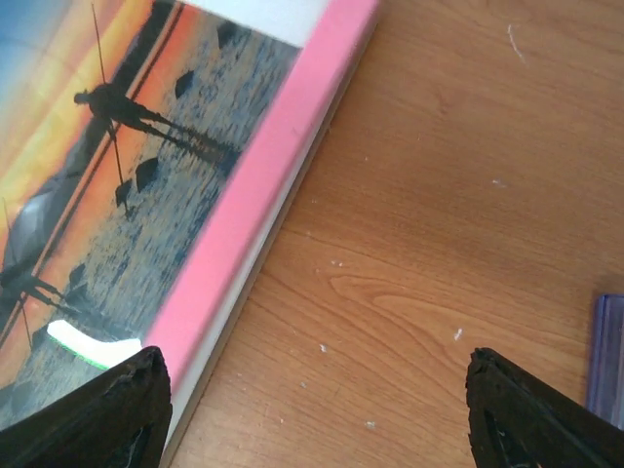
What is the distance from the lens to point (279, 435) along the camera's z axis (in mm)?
210

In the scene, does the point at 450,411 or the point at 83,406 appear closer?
the point at 83,406

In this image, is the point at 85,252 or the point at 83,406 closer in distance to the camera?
the point at 83,406

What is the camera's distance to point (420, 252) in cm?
21.6

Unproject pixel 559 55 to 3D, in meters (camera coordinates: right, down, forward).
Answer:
(0.146, -0.105, 0.223)

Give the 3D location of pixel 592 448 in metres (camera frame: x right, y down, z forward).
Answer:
(0.039, 0.030, 0.053)

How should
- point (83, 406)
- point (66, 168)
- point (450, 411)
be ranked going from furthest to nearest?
point (66, 168), point (450, 411), point (83, 406)

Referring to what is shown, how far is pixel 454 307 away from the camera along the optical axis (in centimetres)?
21.2

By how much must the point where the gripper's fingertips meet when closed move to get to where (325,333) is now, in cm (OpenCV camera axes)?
(0.6, 2.4, 11.8)

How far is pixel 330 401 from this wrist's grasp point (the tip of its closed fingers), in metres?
0.130

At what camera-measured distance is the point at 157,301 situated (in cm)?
21.8

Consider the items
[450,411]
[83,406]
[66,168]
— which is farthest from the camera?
[66,168]

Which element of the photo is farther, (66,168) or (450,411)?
(66,168)

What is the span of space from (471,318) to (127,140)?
0.226 metres

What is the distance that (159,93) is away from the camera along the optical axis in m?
0.231

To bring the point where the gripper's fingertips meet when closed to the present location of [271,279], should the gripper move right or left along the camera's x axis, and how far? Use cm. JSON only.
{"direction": "left", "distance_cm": 2.4}

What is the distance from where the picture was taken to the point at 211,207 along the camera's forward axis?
22.1cm

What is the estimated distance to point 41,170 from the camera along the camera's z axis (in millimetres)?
229

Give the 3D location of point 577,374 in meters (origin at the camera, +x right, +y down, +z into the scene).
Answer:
(0.144, 0.077, 0.205)

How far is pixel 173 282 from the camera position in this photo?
0.715 feet

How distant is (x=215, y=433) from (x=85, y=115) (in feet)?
0.668

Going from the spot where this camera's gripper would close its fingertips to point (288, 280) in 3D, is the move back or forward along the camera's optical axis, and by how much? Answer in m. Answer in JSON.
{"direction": "forward", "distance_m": 0.123}

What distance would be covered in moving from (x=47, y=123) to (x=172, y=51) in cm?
8.8

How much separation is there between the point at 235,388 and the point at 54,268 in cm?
12.9

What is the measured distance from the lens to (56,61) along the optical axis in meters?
0.236

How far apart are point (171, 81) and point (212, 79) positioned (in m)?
0.025

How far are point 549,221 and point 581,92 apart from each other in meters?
0.080
